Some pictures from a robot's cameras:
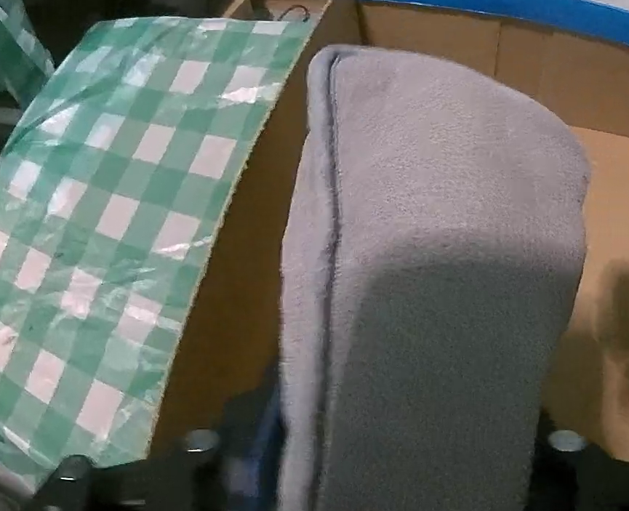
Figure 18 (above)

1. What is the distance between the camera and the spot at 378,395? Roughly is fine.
It's 8 cm away.
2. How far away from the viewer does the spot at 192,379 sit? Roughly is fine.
It's 16 cm away.
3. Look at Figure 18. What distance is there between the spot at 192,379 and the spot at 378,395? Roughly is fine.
11 cm or so.
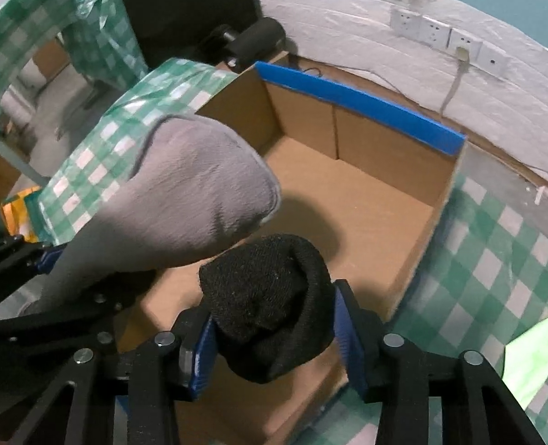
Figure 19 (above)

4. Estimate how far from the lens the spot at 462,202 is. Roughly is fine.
Roughly 25 cm from the viewpoint.
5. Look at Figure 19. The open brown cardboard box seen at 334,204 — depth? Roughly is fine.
It's roughly 30 cm from the lens.
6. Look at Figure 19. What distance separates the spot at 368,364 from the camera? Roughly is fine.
7 cm, roughly.
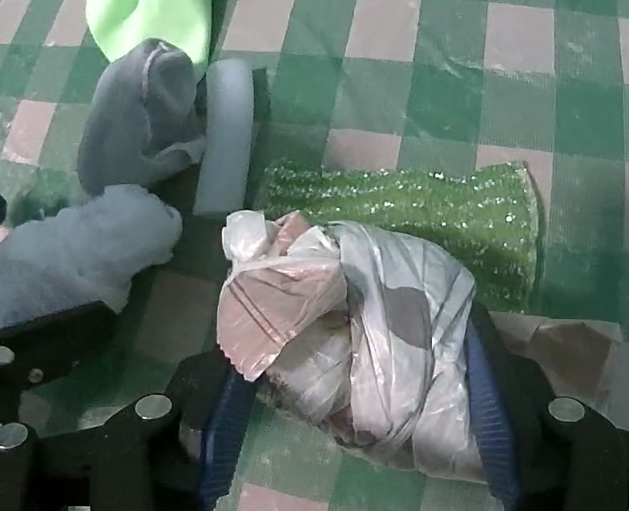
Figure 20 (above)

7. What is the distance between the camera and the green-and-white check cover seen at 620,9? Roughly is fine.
It's 17 cm away.
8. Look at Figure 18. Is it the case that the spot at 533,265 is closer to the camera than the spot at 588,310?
Yes
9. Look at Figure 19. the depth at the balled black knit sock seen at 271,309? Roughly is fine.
Depth: 9 cm.
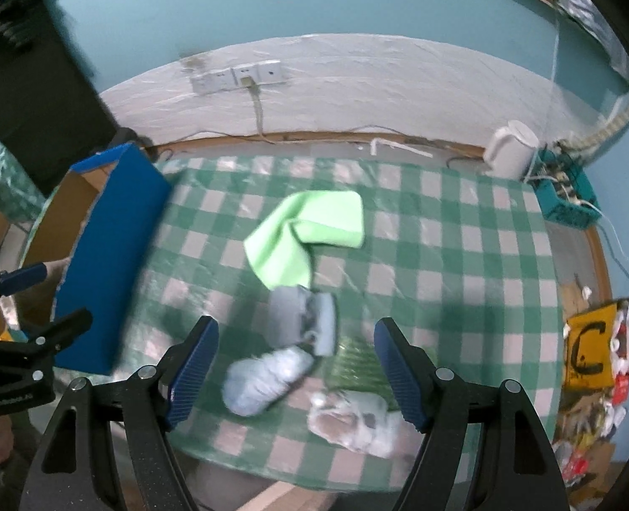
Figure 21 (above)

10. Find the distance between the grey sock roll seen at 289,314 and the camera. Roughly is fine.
Looks like 24 cm.
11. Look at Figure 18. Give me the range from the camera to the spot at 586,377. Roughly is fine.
Maybe 22 cm.
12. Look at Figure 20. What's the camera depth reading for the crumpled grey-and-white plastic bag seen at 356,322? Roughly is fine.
Around 10 cm.
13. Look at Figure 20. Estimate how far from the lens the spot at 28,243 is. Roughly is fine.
I'd estimate 16 cm.
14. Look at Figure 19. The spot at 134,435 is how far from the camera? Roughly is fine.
Looks like 4 cm.
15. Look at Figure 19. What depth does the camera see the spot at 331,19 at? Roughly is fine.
Approximately 70 cm.
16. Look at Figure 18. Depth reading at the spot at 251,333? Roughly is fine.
About 21 cm from the camera.
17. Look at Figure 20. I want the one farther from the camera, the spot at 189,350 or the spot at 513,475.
The spot at 189,350.
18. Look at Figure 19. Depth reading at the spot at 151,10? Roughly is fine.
Looks like 55 cm.
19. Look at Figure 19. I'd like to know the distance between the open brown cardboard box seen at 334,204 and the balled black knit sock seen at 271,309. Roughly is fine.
Just about 22 cm.
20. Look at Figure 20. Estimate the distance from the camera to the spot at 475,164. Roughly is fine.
Roughly 18 cm.
